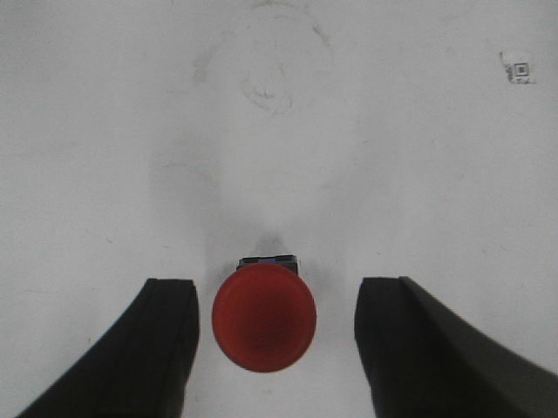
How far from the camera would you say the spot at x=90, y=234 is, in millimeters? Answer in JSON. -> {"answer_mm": 229}
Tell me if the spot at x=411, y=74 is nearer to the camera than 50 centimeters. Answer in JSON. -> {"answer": true}
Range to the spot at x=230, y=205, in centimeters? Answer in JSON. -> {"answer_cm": 23.2}
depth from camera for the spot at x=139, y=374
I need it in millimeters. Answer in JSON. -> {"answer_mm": 78}
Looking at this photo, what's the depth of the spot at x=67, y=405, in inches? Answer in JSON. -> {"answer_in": 2.7}
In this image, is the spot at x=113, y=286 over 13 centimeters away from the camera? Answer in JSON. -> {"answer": true}
